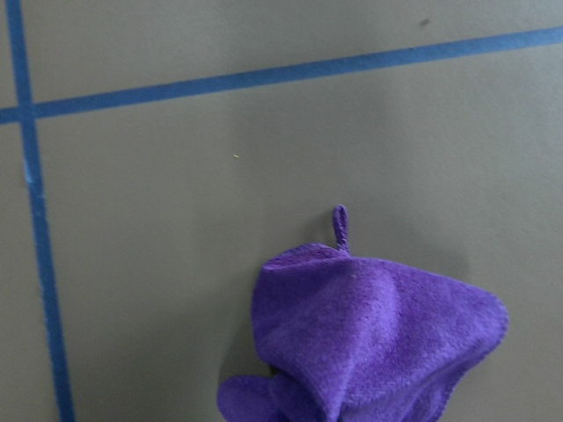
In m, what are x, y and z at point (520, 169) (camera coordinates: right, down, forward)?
(0.151, -0.026, 0.258)

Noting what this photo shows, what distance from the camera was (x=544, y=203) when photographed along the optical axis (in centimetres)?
25.7

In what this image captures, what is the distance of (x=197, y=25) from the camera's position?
0.262m

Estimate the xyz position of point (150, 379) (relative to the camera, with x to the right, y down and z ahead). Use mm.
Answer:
(-81, 105, 250)

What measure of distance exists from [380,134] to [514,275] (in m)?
0.122

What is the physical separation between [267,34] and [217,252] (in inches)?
5.64

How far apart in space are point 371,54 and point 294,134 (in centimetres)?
7.2

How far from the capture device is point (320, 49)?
26.1 centimetres

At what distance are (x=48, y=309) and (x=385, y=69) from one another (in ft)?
0.855

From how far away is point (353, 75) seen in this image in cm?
26.1

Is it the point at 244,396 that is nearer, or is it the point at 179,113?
the point at 244,396

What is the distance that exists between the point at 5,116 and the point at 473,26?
306 millimetres

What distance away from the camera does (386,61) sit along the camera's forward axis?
0.261m

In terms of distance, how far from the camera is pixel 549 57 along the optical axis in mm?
262

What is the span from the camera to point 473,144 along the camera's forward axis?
25.9cm

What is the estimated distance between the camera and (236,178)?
257 millimetres

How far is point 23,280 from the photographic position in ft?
0.830

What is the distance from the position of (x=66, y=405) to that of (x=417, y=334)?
214 mm

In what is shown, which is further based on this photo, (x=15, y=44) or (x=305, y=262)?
(x=15, y=44)

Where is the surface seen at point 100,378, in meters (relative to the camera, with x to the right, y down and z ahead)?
(-0.112, 0.104, 0.250)

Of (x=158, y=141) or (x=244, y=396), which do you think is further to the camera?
(x=158, y=141)
